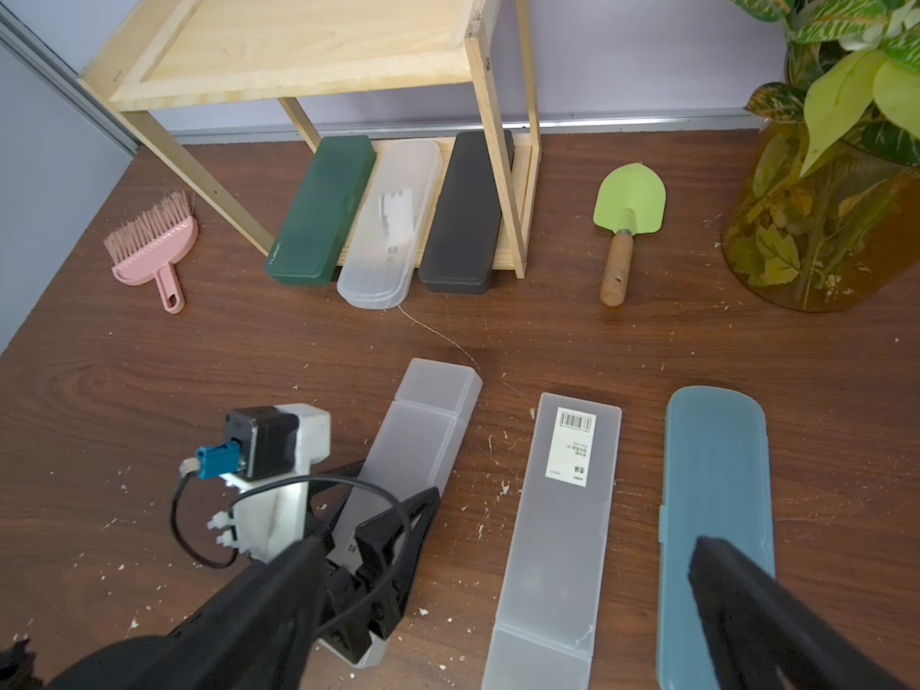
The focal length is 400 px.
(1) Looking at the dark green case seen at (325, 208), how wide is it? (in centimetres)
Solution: The breadth of the dark green case seen at (325, 208) is about 8.3 cm.
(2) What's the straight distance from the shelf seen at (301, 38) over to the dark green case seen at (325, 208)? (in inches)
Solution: Straight-line distance, the shelf seen at (301, 38) to the dark green case seen at (325, 208): 8.4 in.
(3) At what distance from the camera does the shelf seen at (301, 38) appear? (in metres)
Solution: In camera coordinates, the shelf seen at (301, 38) has a depth of 0.284 m.
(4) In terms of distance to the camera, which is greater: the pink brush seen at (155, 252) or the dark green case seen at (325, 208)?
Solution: Between the dark green case seen at (325, 208) and the pink brush seen at (155, 252), the one that lies farther from the camera is the pink brush.
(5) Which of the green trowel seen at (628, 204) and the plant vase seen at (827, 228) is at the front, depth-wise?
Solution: Of the green trowel seen at (628, 204) and the plant vase seen at (827, 228), nearest the camera position is the plant vase.
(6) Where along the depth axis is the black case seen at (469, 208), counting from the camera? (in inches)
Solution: Seen from the camera, the black case seen at (469, 208) lies at a depth of 17.3 in.
